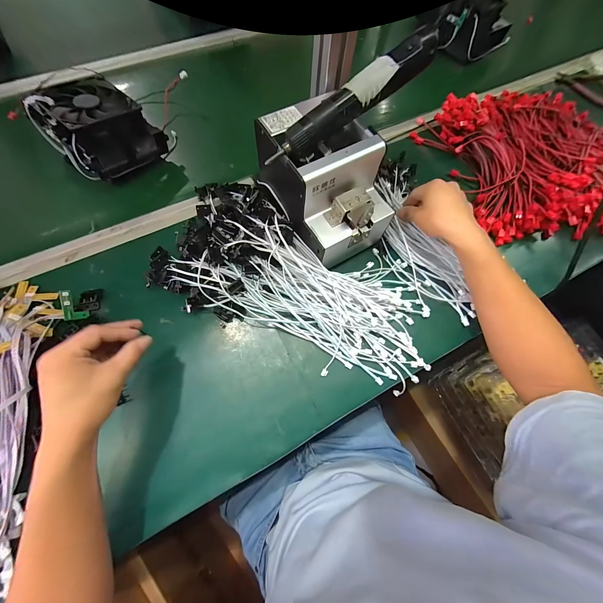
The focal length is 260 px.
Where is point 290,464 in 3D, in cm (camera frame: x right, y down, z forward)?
(-2.0, 29.1, 46.6)

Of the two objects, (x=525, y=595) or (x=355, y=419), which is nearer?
(x=525, y=595)

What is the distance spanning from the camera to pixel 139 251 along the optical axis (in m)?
0.41

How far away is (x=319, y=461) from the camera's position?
45.6cm

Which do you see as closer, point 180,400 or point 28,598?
point 28,598

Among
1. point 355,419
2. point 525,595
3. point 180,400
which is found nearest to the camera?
point 525,595

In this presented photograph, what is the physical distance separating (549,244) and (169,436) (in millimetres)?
677

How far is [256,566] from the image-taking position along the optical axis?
424mm

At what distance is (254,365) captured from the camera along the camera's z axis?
366 millimetres

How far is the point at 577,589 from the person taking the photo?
14.9 cm

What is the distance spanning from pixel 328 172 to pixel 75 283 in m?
0.40

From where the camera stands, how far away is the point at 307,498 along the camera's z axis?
1.316 ft

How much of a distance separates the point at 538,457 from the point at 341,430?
310 millimetres

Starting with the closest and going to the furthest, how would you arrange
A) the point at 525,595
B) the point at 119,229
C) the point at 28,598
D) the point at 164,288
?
1. the point at 525,595
2. the point at 28,598
3. the point at 164,288
4. the point at 119,229

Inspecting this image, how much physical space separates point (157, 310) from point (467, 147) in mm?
644

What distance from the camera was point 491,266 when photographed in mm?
321

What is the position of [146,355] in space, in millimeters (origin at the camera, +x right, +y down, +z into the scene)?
(-220, 77, 370)

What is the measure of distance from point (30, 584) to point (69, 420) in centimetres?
12.7

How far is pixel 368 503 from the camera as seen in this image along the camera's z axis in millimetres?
331

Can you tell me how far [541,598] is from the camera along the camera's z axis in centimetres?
15.5

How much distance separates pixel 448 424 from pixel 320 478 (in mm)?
552

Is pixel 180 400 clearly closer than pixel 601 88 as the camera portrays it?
Yes

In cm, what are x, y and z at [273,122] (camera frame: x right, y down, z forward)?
(-3.6, -22.6, 32.8)
